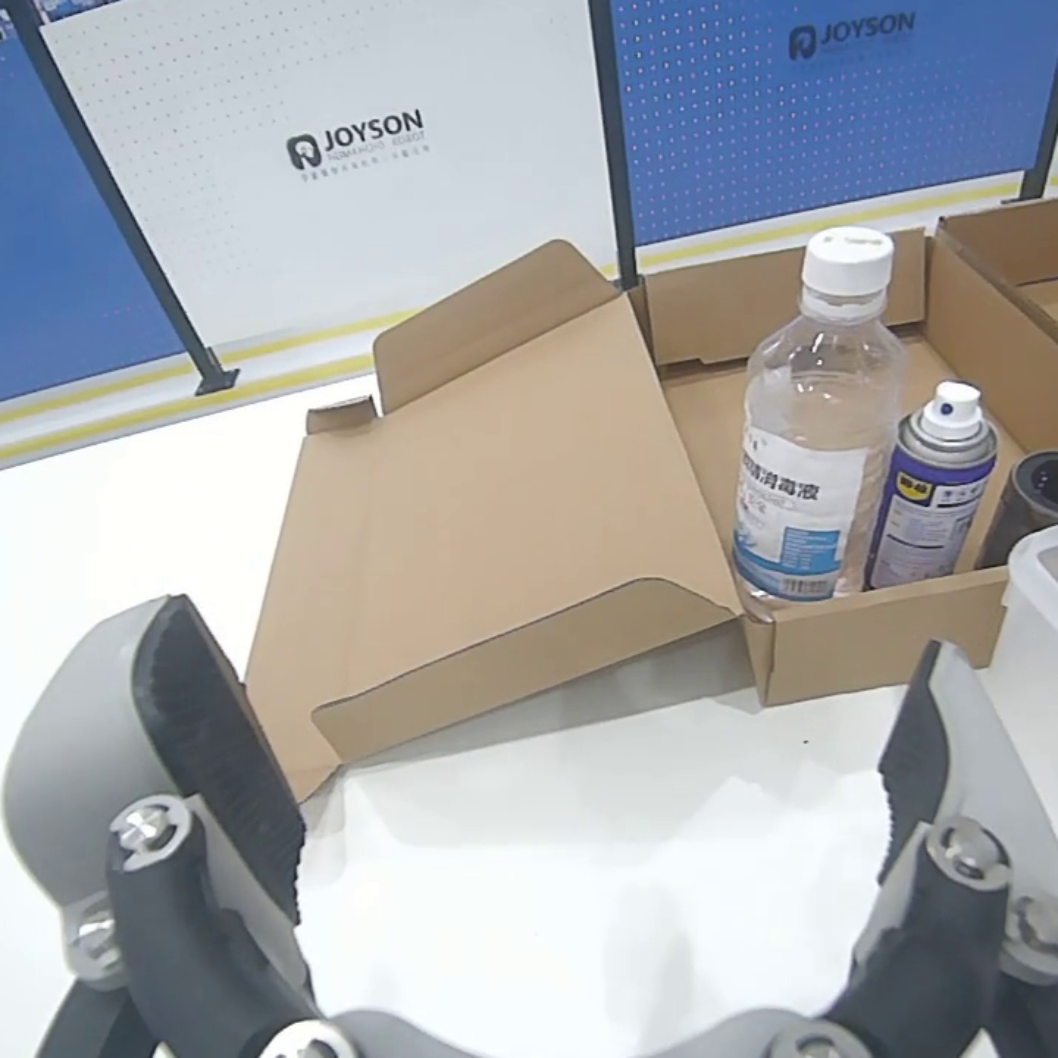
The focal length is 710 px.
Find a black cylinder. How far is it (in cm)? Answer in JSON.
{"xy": [1052, 487], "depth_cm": 32.1}
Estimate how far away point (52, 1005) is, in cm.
29.3
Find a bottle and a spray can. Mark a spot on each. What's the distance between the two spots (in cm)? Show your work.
Bottle: pixel (823, 379), depth ≈ 26.9 cm
Spray can: pixel (948, 444), depth ≈ 29.4 cm
Offset in the image plane ≈ 6.5 cm
Depth offset = 29.4 − 26.9 = 2.5 cm
Distance = √(offset in the image plane² + depth offset²) = √(6.5² + 2.5²) = 7.0 cm
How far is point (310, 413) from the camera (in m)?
0.535
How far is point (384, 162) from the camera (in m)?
2.082
